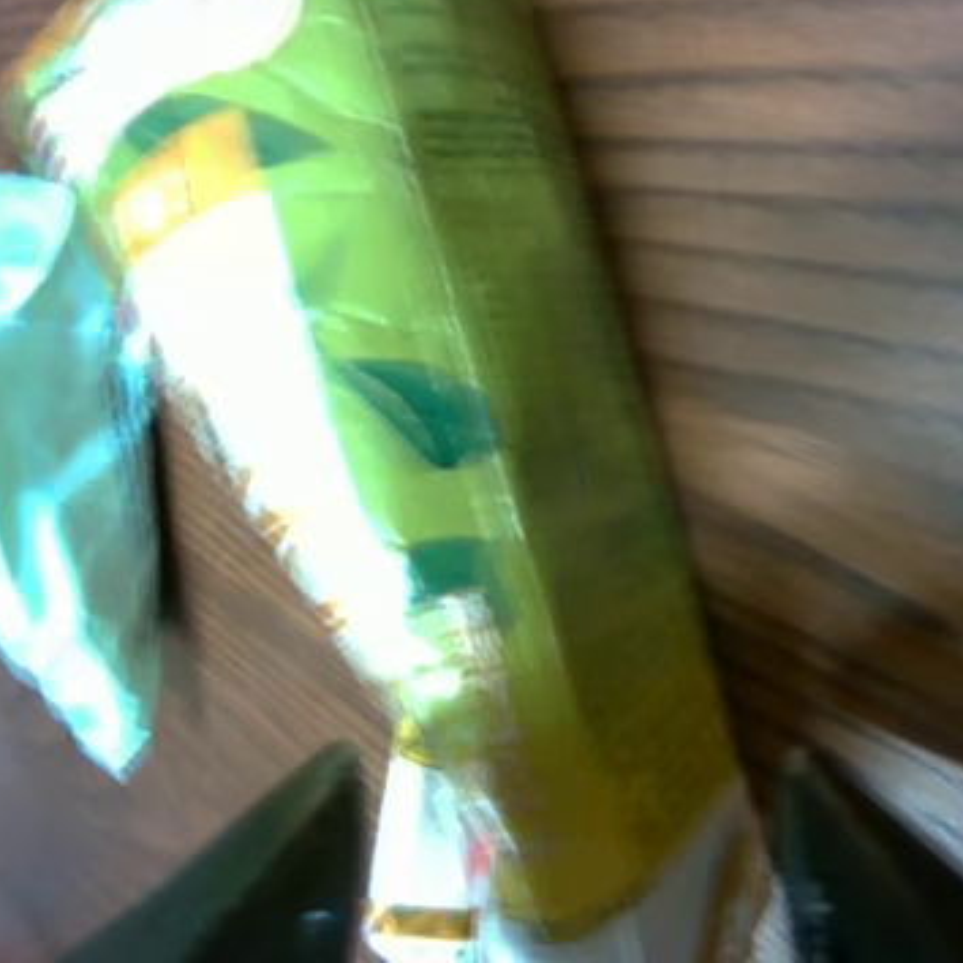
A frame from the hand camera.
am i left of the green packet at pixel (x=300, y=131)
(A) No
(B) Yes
(A) No
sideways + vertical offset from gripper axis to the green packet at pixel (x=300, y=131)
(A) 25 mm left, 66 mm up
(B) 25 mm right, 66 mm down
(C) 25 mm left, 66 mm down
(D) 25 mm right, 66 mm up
(A) 25 mm left, 66 mm up
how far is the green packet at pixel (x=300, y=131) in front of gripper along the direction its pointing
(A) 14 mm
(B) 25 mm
(A) 14 mm
